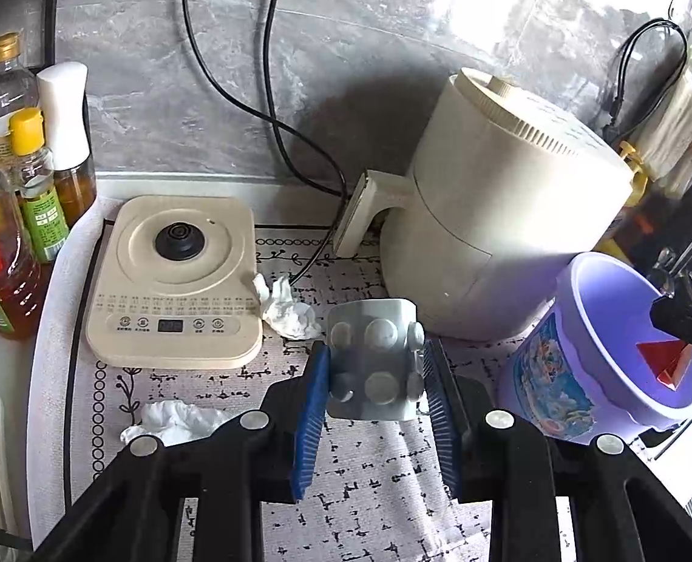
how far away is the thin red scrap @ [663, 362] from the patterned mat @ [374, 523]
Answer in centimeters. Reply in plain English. Roughly 24.7 centimeters in a straight line.
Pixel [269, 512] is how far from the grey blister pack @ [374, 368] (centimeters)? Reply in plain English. I get 21.5 centimeters.
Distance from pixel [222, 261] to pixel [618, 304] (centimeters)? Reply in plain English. They're about 44.2 centimeters apart.
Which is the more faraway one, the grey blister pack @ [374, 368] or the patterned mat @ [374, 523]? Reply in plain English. The more distant is the patterned mat.
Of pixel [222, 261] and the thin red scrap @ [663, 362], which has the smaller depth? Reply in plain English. The thin red scrap @ [663, 362] is closer.
